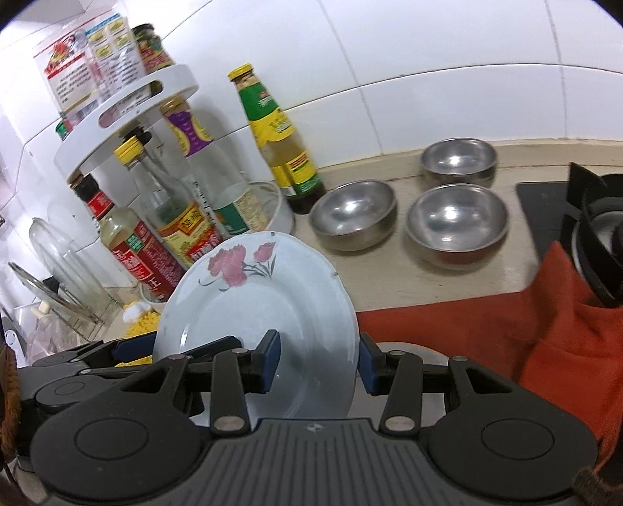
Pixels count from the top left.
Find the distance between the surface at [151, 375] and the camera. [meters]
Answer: 0.076 m
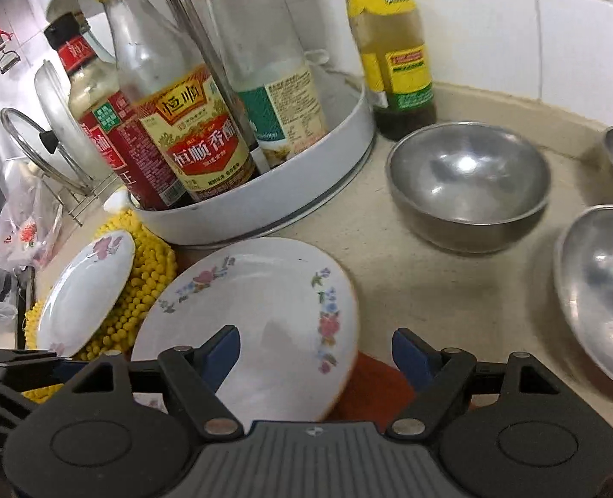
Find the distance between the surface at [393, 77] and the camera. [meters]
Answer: 0.254 m
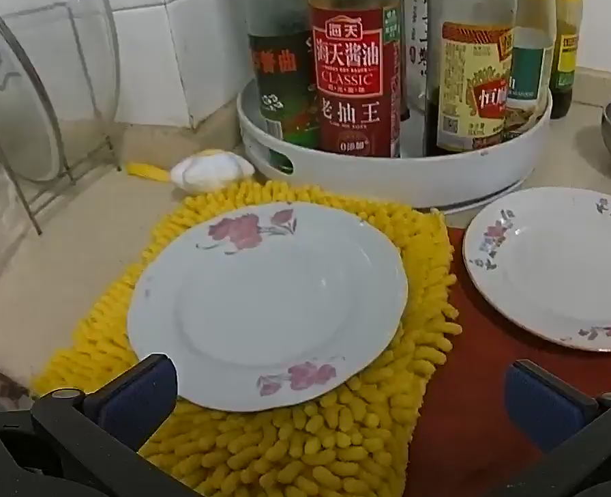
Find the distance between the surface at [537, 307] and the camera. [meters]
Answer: 0.295 m
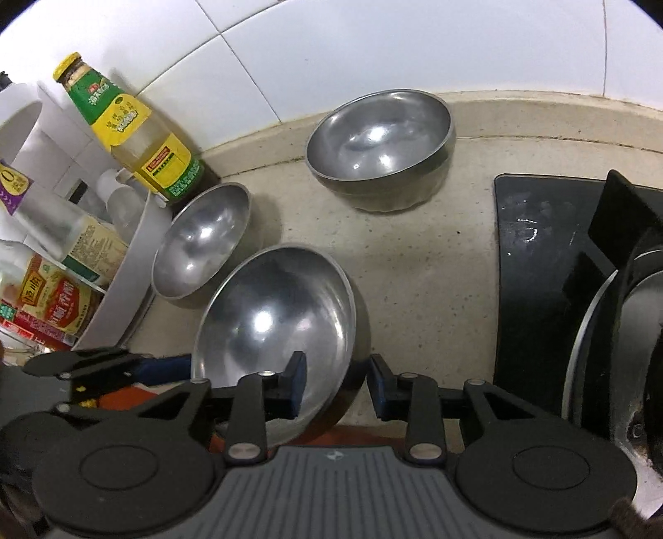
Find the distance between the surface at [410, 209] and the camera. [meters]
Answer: 0.225 m
